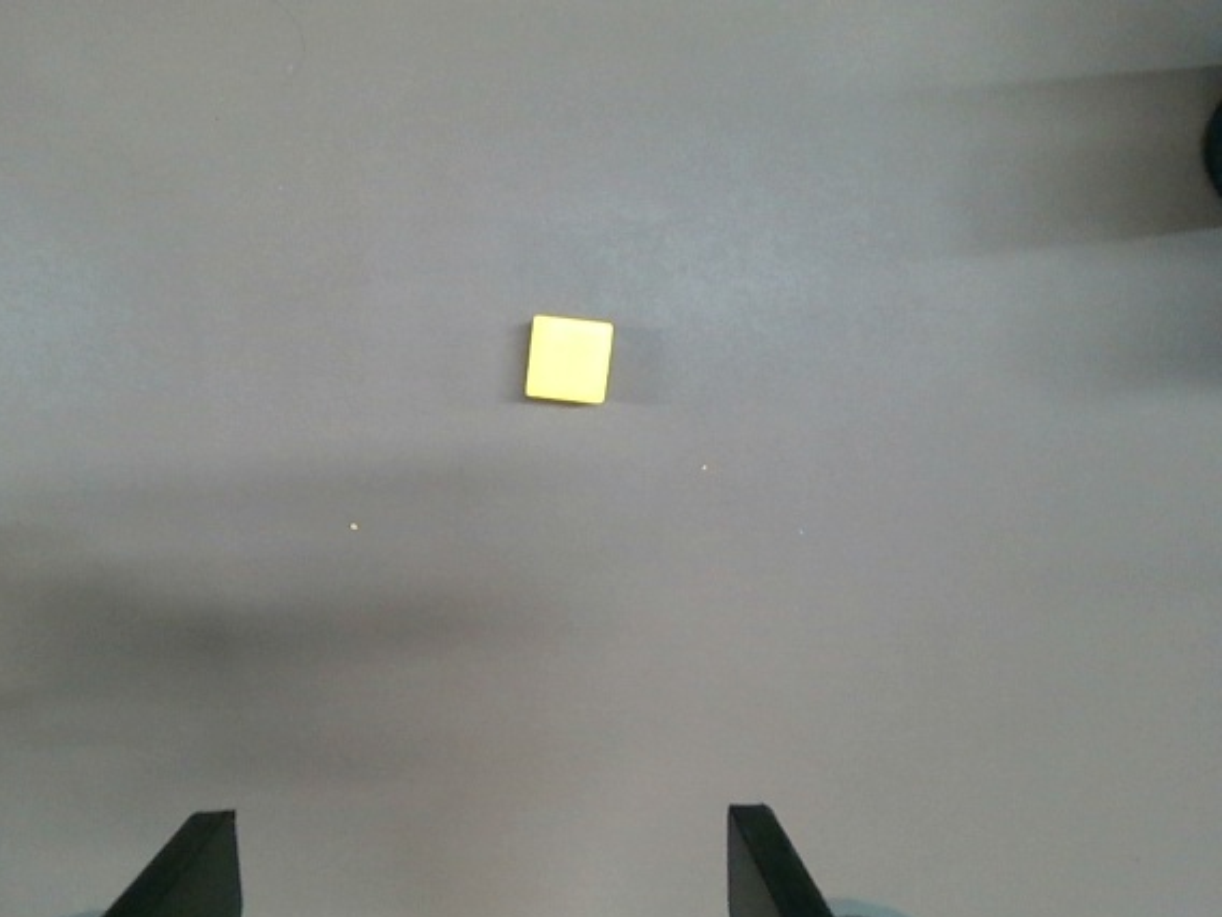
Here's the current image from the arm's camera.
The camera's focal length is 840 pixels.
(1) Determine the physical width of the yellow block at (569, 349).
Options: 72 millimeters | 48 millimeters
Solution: 48 millimeters
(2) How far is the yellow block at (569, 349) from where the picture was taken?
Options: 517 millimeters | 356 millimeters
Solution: 517 millimeters
